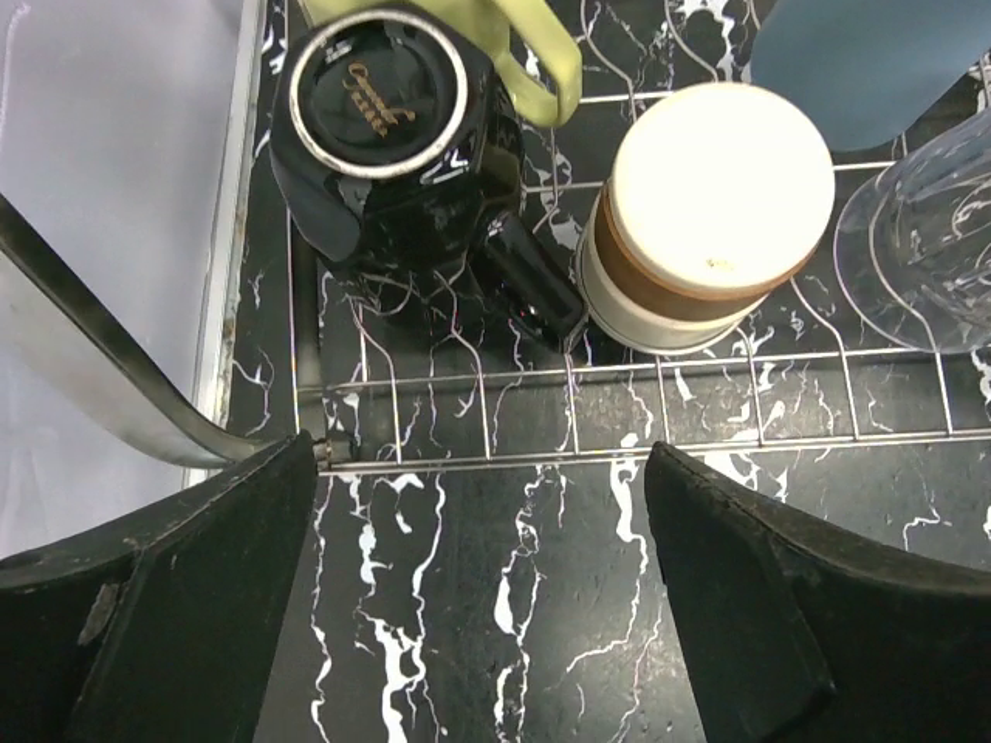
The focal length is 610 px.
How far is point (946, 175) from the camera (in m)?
0.20
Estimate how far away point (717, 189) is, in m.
0.18
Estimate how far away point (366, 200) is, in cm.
16.1
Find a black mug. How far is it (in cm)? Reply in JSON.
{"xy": [397, 138], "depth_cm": 15.7}
